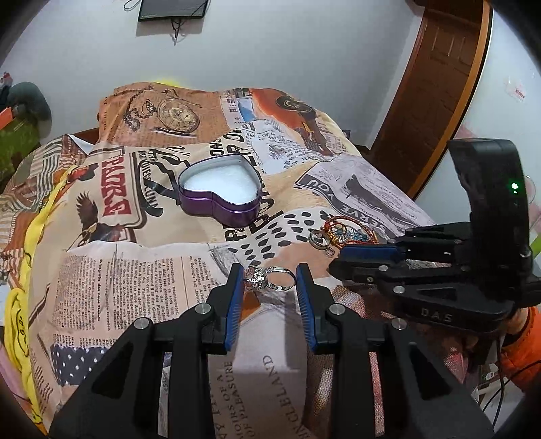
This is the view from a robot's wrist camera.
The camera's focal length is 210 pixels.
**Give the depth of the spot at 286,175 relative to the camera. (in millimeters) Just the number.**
305

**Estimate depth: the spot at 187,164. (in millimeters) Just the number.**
273

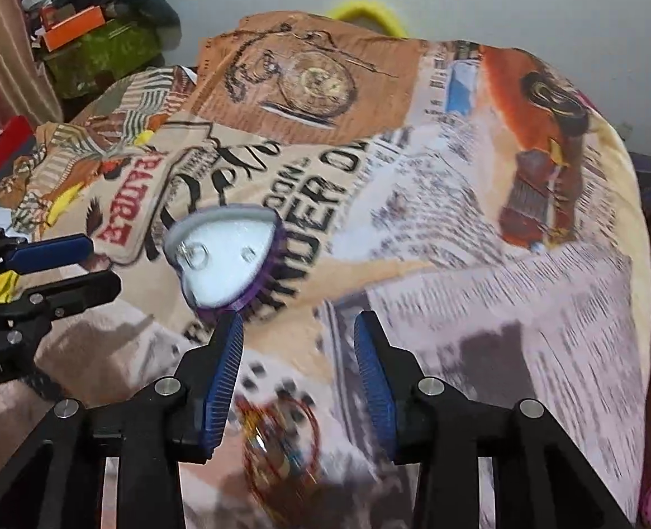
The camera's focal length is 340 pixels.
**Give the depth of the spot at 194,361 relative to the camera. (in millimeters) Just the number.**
85

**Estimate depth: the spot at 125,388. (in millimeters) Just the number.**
216

